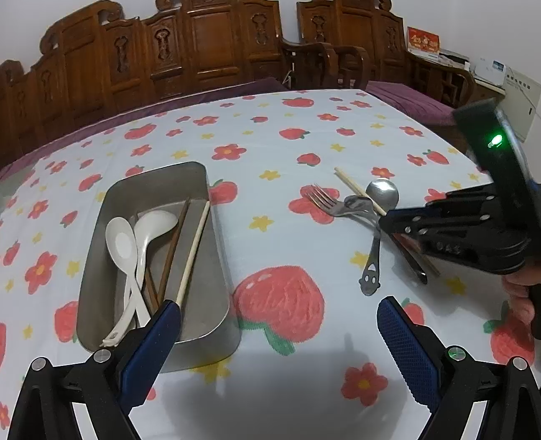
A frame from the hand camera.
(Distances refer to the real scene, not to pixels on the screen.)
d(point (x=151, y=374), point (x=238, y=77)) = 51.6 inches
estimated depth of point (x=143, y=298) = 8.0 inches
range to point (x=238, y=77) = 44.6 inches
